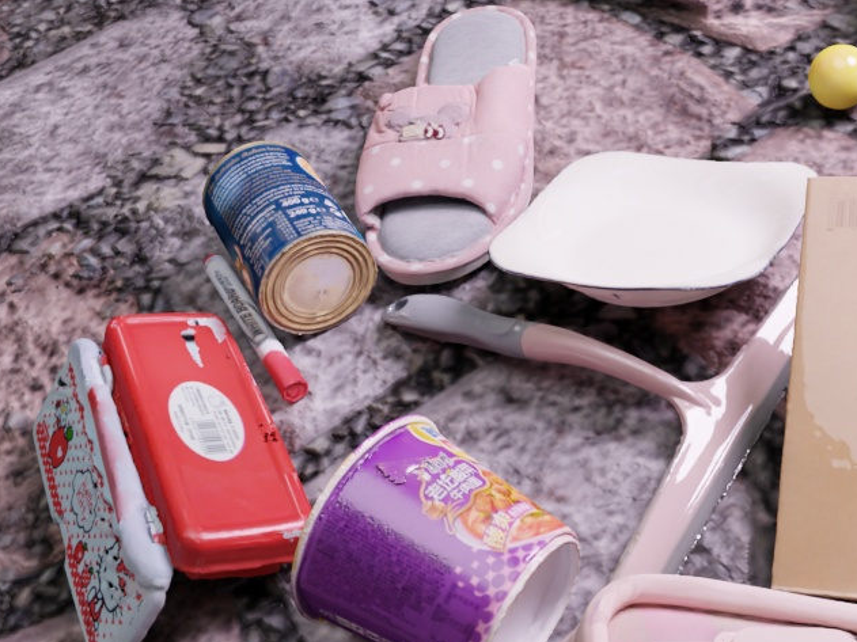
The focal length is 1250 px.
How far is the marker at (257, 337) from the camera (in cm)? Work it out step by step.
Edges: (211, 255), (300, 399)
True size parallel to the image plane ≈ 10.5 cm
Size in the image = sqrt((300 - 211)^2 + (399 - 255)^2) = 169 px
Depth = focal length * true size / size in the image = 1250 * 10.5 / 169 = 77.7 cm
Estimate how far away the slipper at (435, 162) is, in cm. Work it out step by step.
Edges: (454, 13), (449, 281)
True size parallel to the image plane ≈ 17.9 cm
Size in the image = sqrt((454 - 449)^2 + (281 - 13)^2) = 268 px
Depth = focal length * true size / size in the image = 1250 * 17.9 / 268 = 83.5 cm
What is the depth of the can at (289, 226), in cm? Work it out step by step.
Edges: (233, 149), (342, 321)
True size parallel to the image plane ≈ 12.6 cm
Size in the image = sqrt((342 - 233)^2 + (321 - 149)^2) = 204 px
Depth = focal length * true size / size in the image = 1250 * 12.6 / 204 = 77.2 cm
